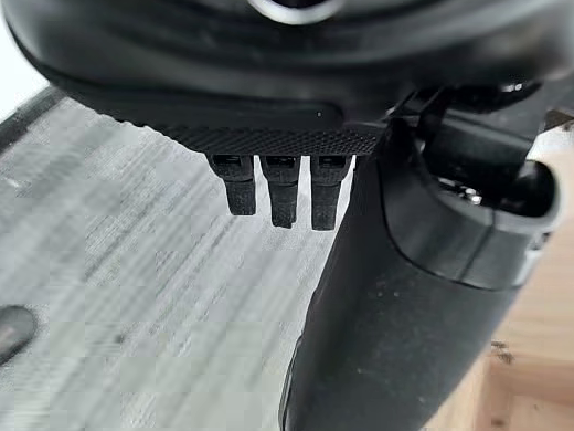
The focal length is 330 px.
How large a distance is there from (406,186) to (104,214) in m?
0.586

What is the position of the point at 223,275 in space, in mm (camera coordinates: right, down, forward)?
(-120, 116, 656)

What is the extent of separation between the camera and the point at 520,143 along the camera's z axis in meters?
0.052

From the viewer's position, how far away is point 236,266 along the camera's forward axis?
67.4 centimetres

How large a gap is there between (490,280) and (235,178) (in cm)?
11.1

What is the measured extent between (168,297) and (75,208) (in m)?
0.200

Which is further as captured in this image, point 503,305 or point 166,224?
point 166,224

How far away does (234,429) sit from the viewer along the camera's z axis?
0.642m

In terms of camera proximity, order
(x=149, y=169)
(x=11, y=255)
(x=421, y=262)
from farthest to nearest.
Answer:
(x=149, y=169)
(x=11, y=255)
(x=421, y=262)

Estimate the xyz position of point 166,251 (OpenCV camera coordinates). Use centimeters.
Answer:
(-20.7, 6.2, 59.9)

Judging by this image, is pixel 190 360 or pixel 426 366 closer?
pixel 426 366

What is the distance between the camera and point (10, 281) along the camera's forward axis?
0.482m

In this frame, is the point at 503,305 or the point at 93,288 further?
the point at 93,288

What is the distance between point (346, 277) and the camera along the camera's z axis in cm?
6.5

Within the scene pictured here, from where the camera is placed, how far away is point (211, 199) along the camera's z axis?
658 mm

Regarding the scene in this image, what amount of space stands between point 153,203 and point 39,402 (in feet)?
1.031

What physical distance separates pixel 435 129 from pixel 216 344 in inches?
25.66

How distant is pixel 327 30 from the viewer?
0.151 ft

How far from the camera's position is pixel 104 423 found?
1.718 ft

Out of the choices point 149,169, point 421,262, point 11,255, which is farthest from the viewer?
point 149,169

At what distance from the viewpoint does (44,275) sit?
504 millimetres

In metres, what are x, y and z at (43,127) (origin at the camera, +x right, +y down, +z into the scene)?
(-0.355, -0.129, 0.521)

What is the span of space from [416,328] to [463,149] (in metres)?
0.032
